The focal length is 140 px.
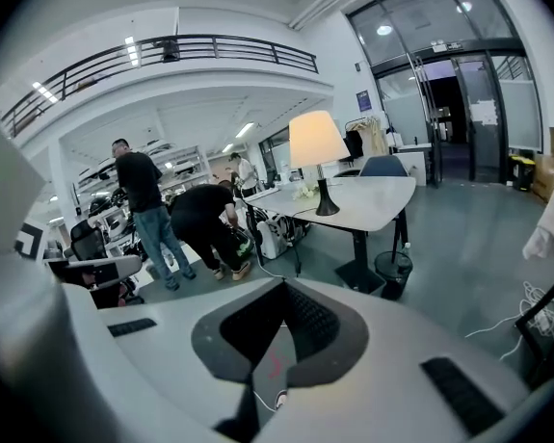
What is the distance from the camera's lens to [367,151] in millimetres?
2716

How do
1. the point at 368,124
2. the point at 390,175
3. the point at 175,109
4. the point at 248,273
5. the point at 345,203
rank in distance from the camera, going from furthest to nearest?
the point at 368,124 → the point at 175,109 → the point at 248,273 → the point at 390,175 → the point at 345,203

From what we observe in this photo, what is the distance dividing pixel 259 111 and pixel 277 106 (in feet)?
1.74

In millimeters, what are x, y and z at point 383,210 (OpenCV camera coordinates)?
(361, -32, 426)

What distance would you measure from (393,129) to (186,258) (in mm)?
4092

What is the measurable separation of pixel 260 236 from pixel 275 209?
2.591 feet

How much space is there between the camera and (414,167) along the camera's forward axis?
184.4cm

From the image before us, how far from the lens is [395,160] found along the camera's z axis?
1.00 m

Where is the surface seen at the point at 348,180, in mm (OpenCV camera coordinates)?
(503, -284, 939)

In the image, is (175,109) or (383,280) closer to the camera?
(383,280)

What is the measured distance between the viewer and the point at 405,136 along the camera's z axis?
2066mm

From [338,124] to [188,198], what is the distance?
364.0cm

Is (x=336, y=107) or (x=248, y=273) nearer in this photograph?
(x=248, y=273)

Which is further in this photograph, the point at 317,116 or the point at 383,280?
the point at 383,280

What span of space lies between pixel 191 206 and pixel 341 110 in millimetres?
3718

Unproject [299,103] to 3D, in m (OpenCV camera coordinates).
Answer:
(0.616, -3.376, 3.403)

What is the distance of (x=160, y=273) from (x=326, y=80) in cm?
463.6

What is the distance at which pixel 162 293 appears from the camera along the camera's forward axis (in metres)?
1.46

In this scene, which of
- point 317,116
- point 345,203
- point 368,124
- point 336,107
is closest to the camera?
point 317,116

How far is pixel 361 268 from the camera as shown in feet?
1.61

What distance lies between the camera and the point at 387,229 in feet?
4.57

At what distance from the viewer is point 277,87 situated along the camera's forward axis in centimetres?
196.7

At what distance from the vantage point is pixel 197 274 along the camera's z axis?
1.69m
